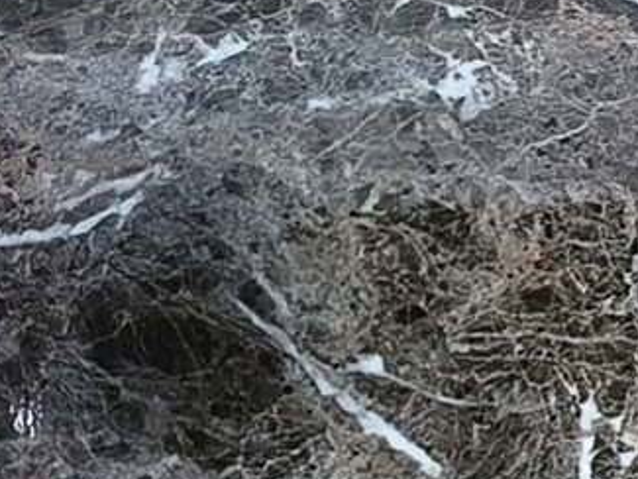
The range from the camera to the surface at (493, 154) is 24 centimeters.
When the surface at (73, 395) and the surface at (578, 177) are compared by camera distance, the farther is the surface at (578, 177).
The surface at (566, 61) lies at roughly 26 centimeters from the camera.
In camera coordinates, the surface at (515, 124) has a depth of 25 centimeters.
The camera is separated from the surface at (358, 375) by 21 centimeters.
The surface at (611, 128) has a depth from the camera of 25 centimeters.
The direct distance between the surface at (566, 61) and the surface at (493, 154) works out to 6 centimeters.
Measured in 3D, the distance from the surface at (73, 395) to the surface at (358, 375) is 9 centimeters.
